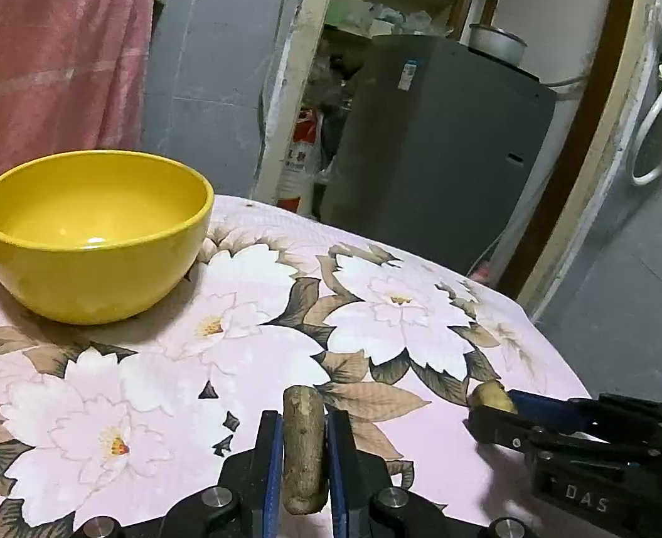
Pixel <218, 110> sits 56 centimetres from the camera.
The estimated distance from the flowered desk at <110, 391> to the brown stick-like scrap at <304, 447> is 10 centimetres.
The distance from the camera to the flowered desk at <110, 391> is 15 centimetres.
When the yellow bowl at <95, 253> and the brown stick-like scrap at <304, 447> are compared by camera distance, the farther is the yellow bowl.
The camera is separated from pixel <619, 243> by 77 centimetres.
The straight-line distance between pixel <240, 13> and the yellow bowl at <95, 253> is 53 centimetres.
